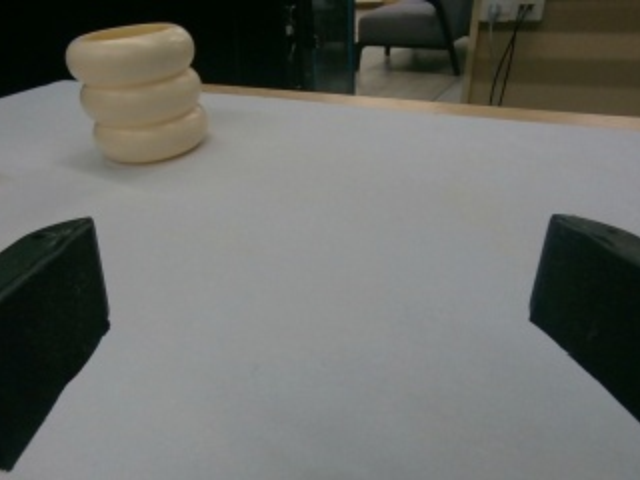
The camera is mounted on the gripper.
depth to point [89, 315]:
79 mm.
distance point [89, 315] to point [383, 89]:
3235 mm.
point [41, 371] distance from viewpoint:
65 mm.
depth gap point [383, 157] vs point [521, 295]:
143 mm.
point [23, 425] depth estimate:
61 mm.
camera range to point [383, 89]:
3091 mm.
